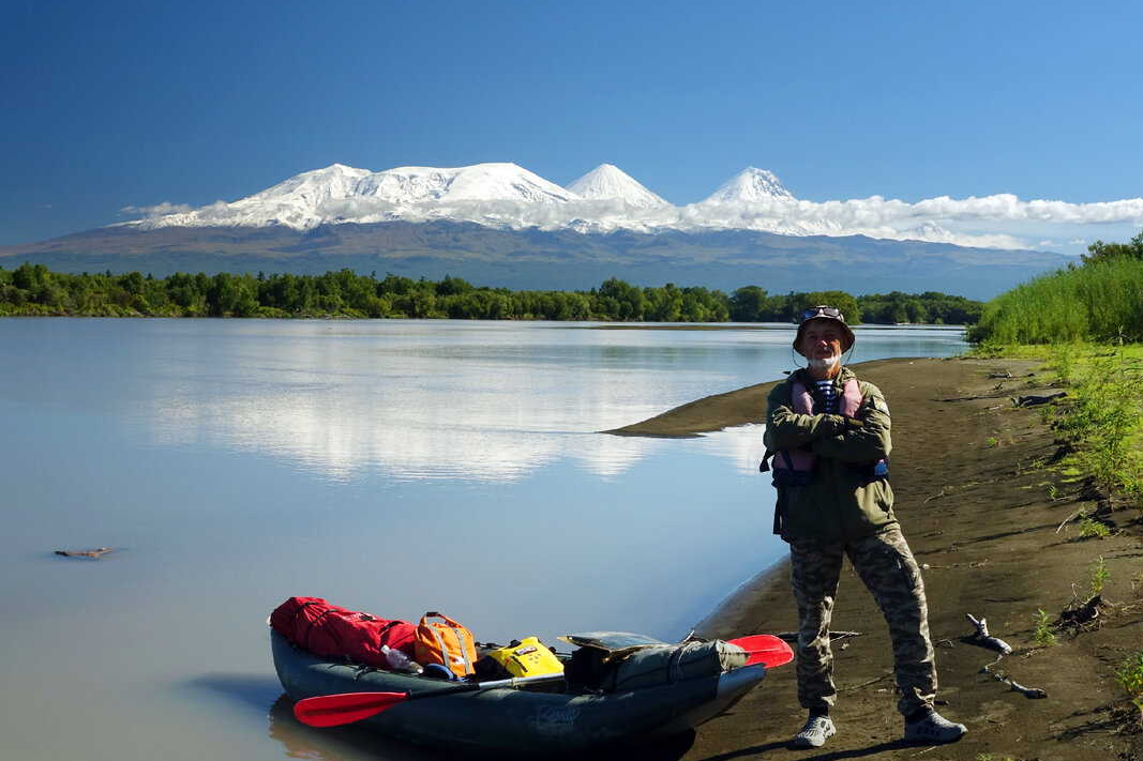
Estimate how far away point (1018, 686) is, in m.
5.79
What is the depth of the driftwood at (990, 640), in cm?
681.6
